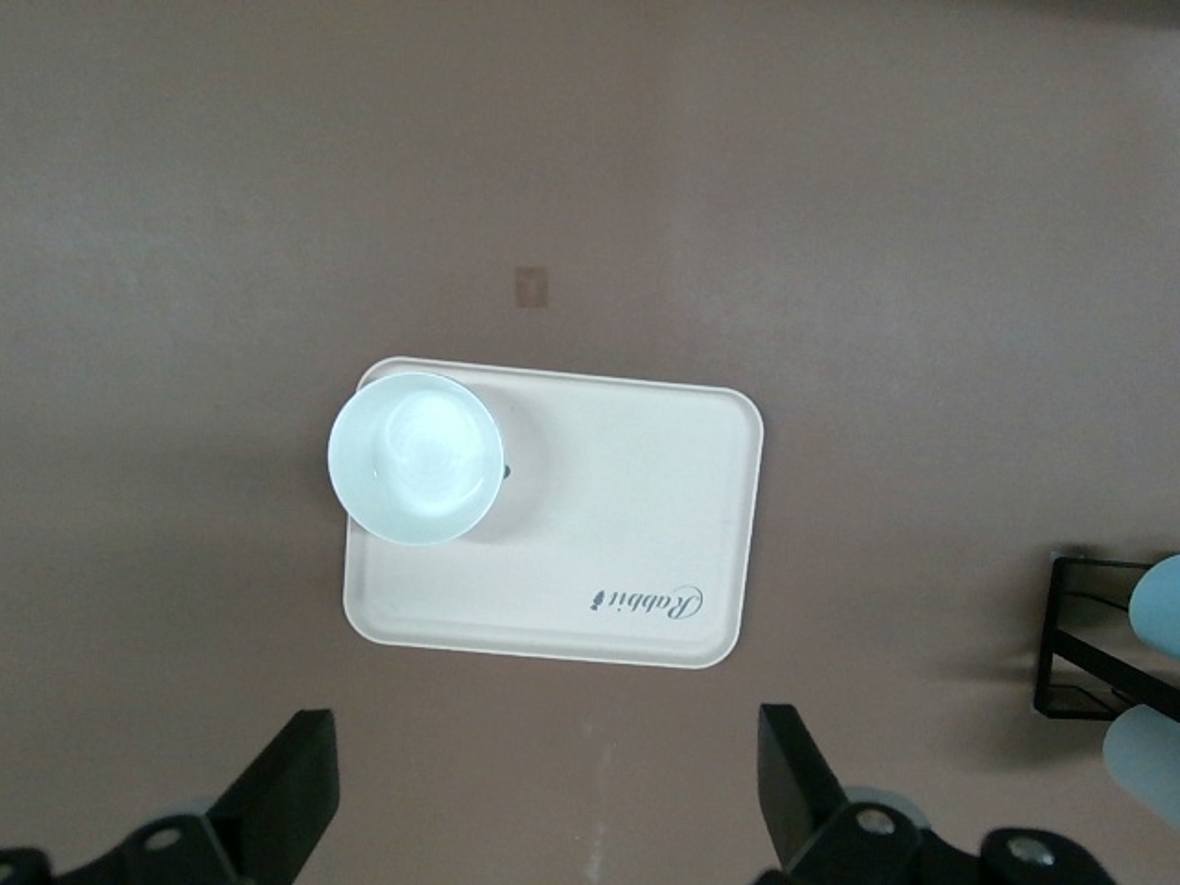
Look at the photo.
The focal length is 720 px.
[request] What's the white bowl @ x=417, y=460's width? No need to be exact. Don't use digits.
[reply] One hundred nineteen millimetres
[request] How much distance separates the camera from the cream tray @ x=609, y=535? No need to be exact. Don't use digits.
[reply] Five hundred fifty-six millimetres
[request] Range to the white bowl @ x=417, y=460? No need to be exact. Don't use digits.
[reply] Five hundred twenty-five millimetres
